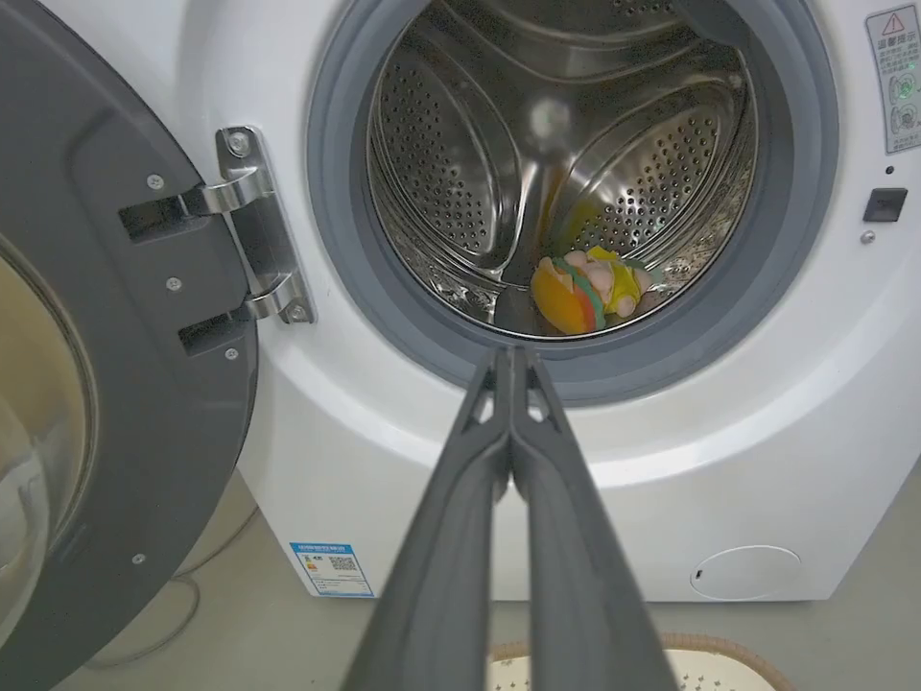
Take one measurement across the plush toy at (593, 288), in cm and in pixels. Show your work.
Real size: about 16.5 cm
Endpoints: (536, 302), (650, 275)
Size in pixels = sqrt((650 - 536)^2 + (302 - 275)^2) = 117 px
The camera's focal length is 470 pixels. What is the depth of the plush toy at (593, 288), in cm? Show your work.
Distance from the camera = focal length * real size / size in pixels = 470 * 16.5 / 117 = 66.3 cm
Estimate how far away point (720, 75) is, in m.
0.605
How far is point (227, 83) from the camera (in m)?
0.278
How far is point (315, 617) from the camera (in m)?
0.574
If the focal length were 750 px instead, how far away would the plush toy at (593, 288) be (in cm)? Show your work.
Distance from the camera = focal length * real size / size in pixels = 750 * 16.5 / 117 = 105.8 cm
